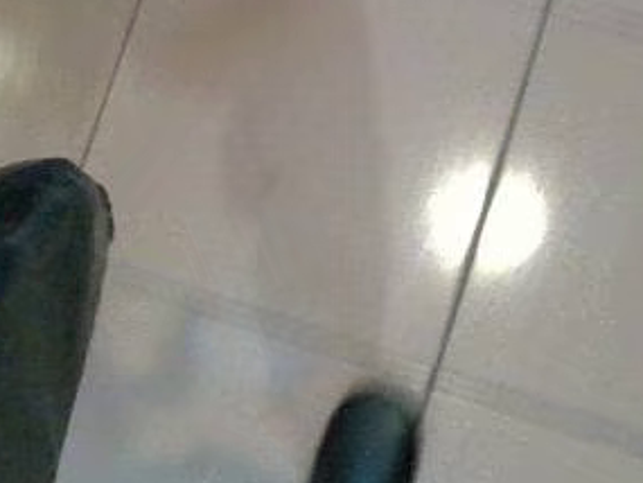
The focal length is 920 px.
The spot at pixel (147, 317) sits 63.7 centimeters from the camera.
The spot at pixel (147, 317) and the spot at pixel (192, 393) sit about 6.1 centimeters from each other.
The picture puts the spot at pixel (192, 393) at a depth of 63.4 centimeters.
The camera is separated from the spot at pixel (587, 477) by 63.2 centimeters.
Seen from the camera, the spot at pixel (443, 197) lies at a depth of 63.9 centimeters.
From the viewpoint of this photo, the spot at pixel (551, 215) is 63.8 centimeters away.
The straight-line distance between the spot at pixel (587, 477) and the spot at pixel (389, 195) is 23.4 centimeters.
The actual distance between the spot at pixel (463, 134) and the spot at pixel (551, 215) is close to 8.4 centimeters.
